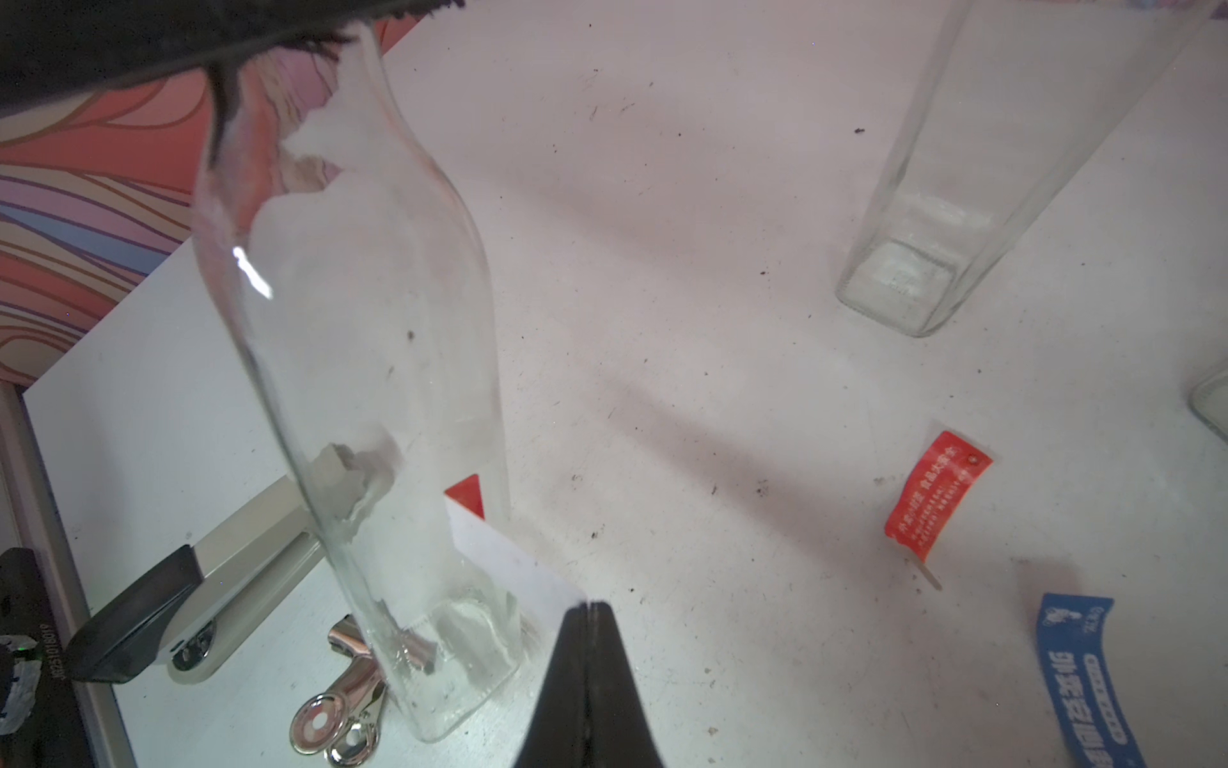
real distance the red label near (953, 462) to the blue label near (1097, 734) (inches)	3.8
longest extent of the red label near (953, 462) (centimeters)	5.4
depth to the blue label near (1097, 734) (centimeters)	15.6
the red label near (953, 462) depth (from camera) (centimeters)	19.9
